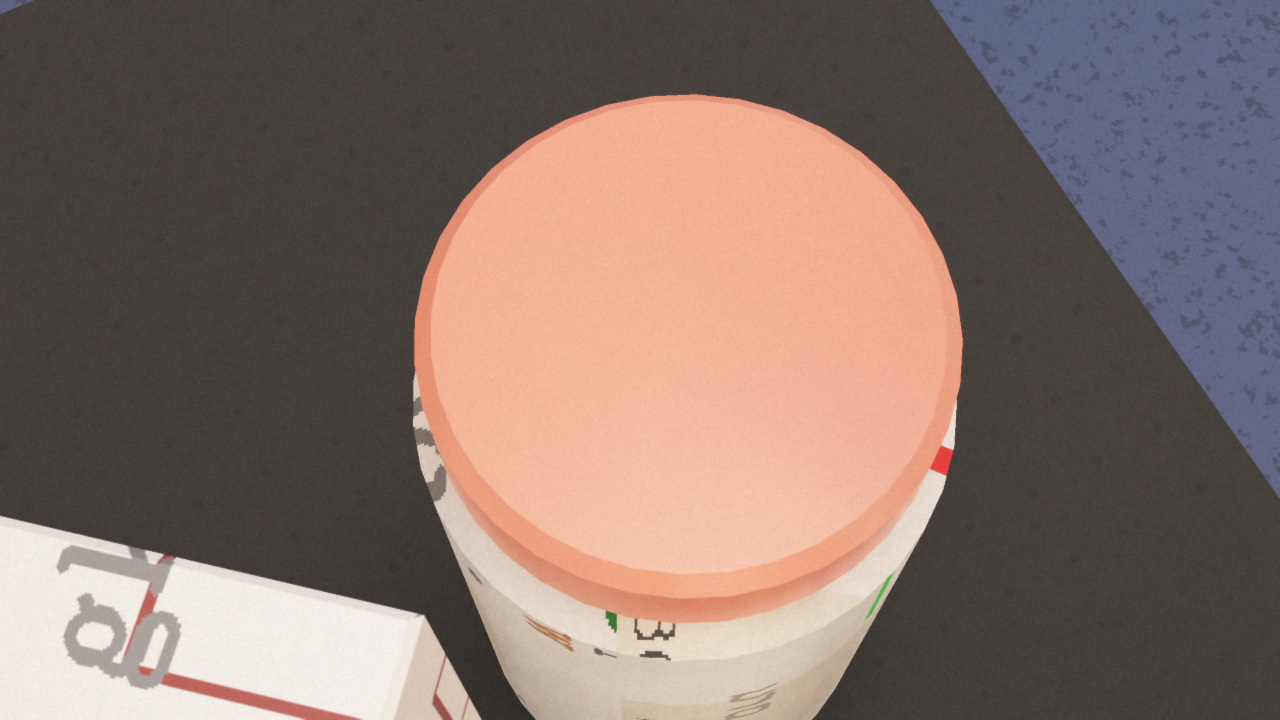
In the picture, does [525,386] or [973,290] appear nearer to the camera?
[525,386]

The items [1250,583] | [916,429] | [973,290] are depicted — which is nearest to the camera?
[916,429]

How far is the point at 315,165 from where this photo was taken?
0.32 m

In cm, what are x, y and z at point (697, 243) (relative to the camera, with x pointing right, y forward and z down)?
(0.6, 17.5, -1.3)

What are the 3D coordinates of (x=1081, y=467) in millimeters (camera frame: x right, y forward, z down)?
(80, 290, 20)

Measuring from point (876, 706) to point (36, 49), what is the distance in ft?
0.69

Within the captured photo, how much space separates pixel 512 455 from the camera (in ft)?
0.54

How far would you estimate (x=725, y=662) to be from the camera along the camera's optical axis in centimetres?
17.9

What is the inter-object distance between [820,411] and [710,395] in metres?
0.01

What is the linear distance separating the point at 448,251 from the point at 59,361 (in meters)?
0.15

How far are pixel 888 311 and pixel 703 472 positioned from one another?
0.089 ft

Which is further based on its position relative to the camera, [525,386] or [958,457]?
[958,457]

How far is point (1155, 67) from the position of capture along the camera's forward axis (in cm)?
113.1

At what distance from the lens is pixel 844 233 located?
17.5cm

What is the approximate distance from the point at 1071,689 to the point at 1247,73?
96.0 centimetres

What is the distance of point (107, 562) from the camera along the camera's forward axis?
0.11 m

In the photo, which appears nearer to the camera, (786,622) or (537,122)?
(786,622)

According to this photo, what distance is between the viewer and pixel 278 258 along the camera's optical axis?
307 mm

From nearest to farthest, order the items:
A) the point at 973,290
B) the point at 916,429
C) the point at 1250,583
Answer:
the point at 916,429 → the point at 1250,583 → the point at 973,290

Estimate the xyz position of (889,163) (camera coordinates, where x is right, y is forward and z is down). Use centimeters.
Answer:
(4.9, 31.5, -3.9)

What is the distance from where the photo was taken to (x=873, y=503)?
16.3cm

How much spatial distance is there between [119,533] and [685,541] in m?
0.16

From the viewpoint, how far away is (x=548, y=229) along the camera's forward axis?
6.90 inches
